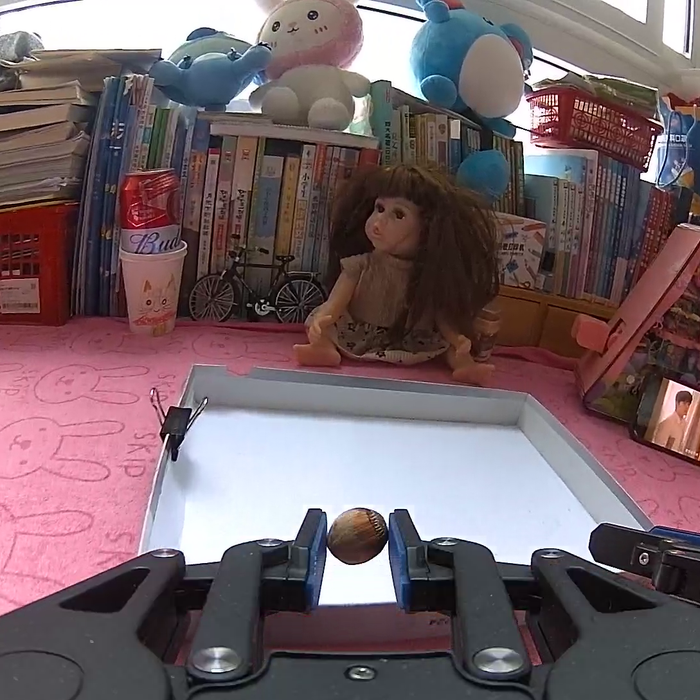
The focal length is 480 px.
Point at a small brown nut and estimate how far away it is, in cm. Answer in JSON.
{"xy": [358, 532], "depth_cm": 14.9}
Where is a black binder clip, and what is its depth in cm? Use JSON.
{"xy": [176, 421], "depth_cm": 27.9}
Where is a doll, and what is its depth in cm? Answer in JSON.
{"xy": [415, 242], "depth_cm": 47.5}
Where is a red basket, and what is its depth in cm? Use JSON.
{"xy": [569, 117], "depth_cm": 56.1}
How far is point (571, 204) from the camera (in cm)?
58.7
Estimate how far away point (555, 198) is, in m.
0.581
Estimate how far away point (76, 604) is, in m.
0.073
